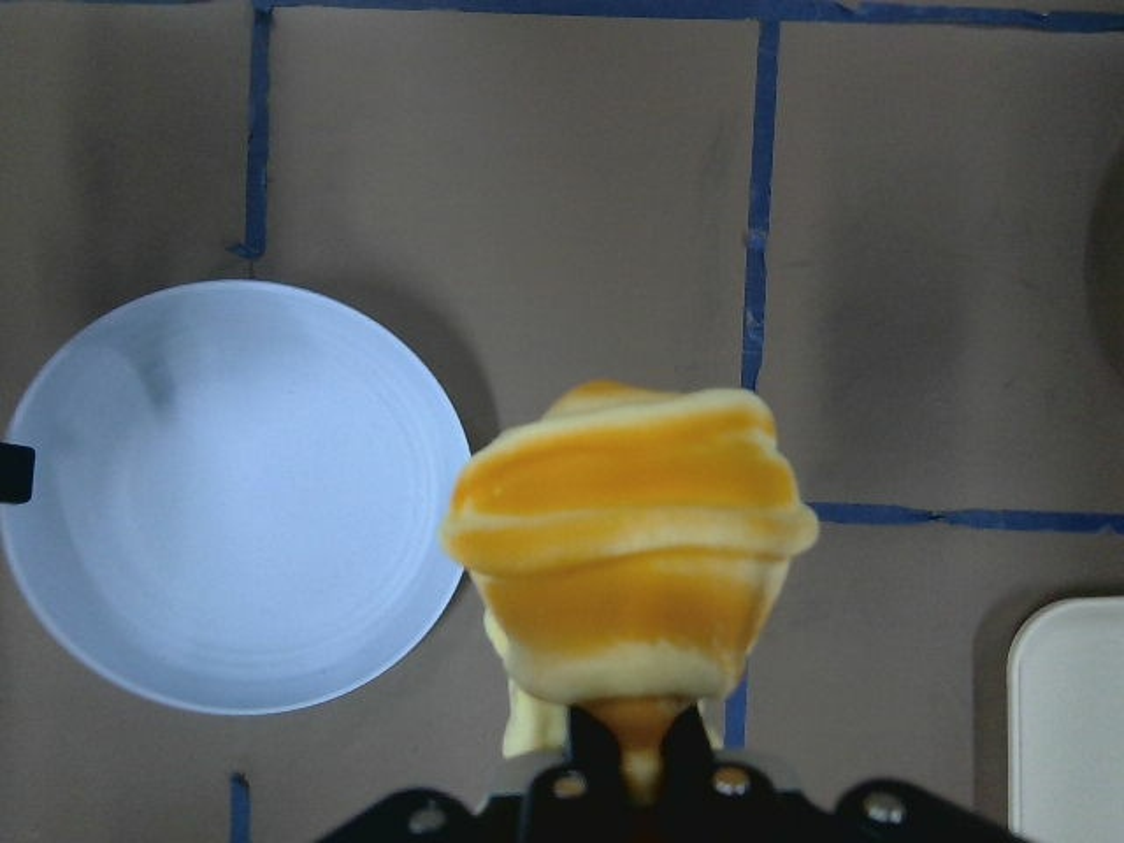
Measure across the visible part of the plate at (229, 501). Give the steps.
Real size: about 20.9 cm
Edge pixels: (220, 713), (246, 281)
Size in pixels = sqrt((246 - 220)^2 + (713 - 281)^2) = 433 px
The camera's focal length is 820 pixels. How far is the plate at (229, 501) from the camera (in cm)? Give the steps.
Depth = focal length * real size / size in pixels = 820 * 20.9 / 433 = 39.6 cm
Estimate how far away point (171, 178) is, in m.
0.398
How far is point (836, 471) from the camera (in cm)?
40.1
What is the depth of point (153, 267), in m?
0.400
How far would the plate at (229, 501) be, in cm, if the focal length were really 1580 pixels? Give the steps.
Depth = focal length * real size / size in pixels = 1580 * 20.9 / 433 = 76.3 cm
